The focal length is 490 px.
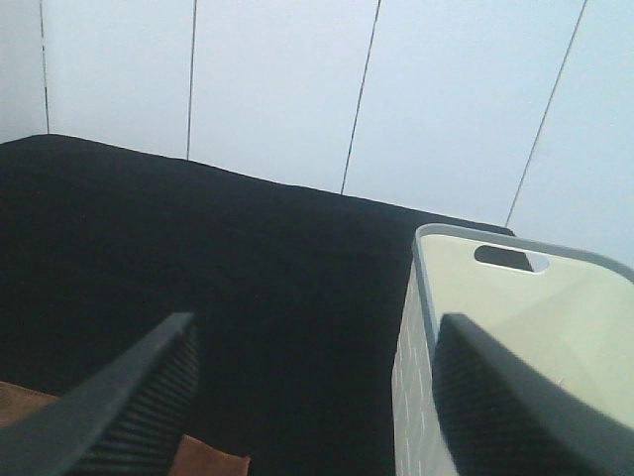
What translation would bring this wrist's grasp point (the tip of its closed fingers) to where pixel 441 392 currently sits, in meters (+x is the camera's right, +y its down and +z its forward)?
(0.028, 0.008, -0.007)

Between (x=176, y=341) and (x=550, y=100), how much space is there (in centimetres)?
81.9

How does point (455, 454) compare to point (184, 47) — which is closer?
point (455, 454)

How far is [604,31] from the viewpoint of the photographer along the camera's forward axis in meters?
0.73

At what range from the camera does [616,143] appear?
2.606 feet

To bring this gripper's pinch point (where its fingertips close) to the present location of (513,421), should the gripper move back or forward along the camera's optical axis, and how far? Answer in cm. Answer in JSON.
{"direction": "back", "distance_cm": 4.1}

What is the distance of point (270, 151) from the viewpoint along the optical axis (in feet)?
2.91

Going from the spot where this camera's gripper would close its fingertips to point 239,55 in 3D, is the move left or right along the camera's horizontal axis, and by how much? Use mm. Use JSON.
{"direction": "left", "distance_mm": 129}

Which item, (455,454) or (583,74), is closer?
(455,454)

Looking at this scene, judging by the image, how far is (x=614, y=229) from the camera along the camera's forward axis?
84.9 centimetres

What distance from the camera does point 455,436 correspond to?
10.5cm

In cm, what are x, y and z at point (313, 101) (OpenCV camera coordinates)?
(-0.6, -20.2, 84.0)

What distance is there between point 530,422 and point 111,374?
0.07m

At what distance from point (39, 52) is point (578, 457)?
1.02 m

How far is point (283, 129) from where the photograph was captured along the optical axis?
866mm

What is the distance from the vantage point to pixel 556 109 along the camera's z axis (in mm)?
790

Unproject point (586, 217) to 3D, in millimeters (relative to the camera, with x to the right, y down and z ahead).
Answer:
(458, -5, 850)

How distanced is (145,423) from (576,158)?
34.22 inches

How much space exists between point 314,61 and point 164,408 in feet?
2.55

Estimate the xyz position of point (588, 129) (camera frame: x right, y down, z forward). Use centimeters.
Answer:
(43.1, -14.5, 79.3)

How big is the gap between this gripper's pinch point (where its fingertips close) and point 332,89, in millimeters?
751

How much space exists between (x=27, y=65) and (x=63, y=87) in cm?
6.9

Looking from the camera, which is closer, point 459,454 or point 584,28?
point 459,454

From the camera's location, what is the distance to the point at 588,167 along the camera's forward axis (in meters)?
0.82

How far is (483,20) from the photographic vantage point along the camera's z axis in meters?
0.76
